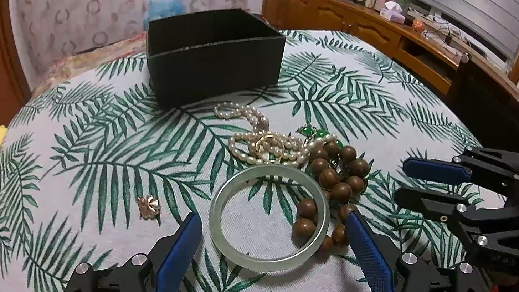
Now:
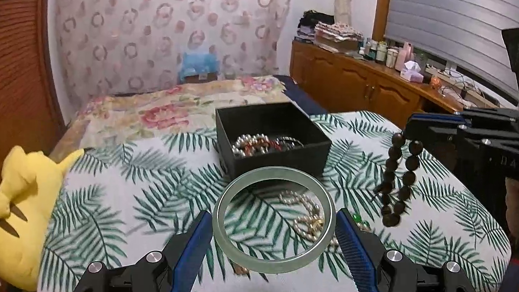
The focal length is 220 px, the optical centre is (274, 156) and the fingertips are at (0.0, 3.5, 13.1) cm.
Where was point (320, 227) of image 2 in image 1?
[269, 147]
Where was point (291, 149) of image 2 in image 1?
[229, 44]
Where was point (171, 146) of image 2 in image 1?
[103, 74]
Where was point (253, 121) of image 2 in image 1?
[192, 31]
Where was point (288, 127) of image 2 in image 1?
[238, 37]
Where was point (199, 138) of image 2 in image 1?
[134, 61]
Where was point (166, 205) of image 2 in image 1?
[82, 136]
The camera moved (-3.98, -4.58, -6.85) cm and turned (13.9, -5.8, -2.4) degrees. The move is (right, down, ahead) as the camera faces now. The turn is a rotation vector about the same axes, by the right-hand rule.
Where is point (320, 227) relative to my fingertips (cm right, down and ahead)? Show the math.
Same point in image 1: (269, 147)
Lens distortion: too large to triangulate
Depth by eye ~ 23.6 cm
Right of the camera ~ 5.3 cm
Down from the camera ~ 8.0 cm
From the fingertips = (right, down, depth) - fingertips = (5.3, 8.0, 23.6) - (0.0, 3.5, 13.1) = (5.3, 4.5, 10.5) cm
Between the fingers? no
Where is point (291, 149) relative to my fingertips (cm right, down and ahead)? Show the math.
Same point in image 1: (229, 44)
Lens distortion: too large to triangulate
Depth by eye ~ 25.4 cm
Right of the camera = (x - centre x) * depth / focal length = (291 - 274) * 25.4 / 220 = 2.0 cm
Down from the camera = (y - centre y) * depth / focal length = (149 - 156) * 25.4 / 220 = -0.8 cm
From the fingertips = (right, down, depth) - fingertips = (2.0, -0.8, 25.4) - (0.0, 3.5, 13.1) = (2.0, -4.3, 12.3) cm
Between the fingers? no
